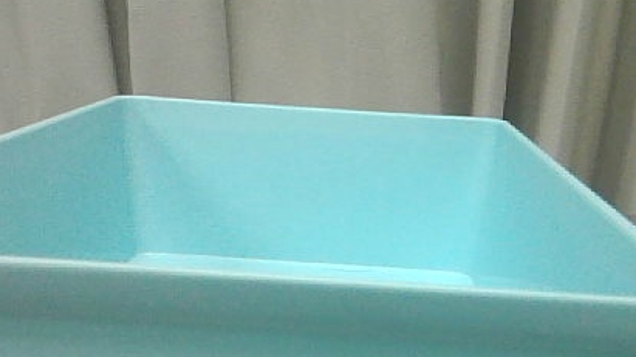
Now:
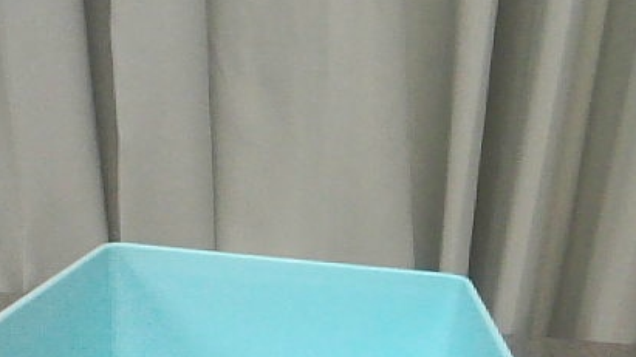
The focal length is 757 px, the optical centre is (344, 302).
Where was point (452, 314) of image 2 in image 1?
[490, 161]
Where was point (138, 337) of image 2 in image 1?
[158, 198]
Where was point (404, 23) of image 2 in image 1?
out of view
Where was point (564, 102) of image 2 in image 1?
out of view
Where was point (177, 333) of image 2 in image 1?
[199, 192]
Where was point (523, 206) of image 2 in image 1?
[559, 69]
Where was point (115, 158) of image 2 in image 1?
[125, 29]
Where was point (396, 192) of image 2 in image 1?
[424, 57]
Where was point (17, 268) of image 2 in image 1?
hidden
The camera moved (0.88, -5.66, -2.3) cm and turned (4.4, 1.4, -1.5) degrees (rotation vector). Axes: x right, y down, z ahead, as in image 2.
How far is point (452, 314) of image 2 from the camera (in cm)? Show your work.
In image 1: (490, 161)
Lens distortion: small
With the camera's turn undone = (490, 161) rotated by (-4.4, -1.4, 1.5) degrees = (472, 224)
Shift in y = 224 - 314 = -90 px
Pixels from centre = 224 - 302 = -78 px
Depth = (focal length * move down - pixels from centre * move ahead) / shift = (757 * (-5.66) - (-78) * (-2.3)) / (-90) = (-4284.62 - 179.4) / (-90) = -4464.02 / (-90) = 49.6 cm
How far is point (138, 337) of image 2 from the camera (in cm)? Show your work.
In image 1: (158, 198)
Lens distortion: small
With the camera's turn undone = (158, 198) rotated by (-4.4, -1.4, 1.5) degrees = (142, 251)
Shift in y = 251 - 337 = -86 px
Pixels from centre = 251 - 302 = -51 px
Depth = (focal length * move down - pixels from centre * move ahead) / shift = (757 * (-5.66) - (-51) * (-2.3)) / (-86) = (-4284.62 - 117.3) / (-86) = -4401.92 / (-86) = 51.2 cm
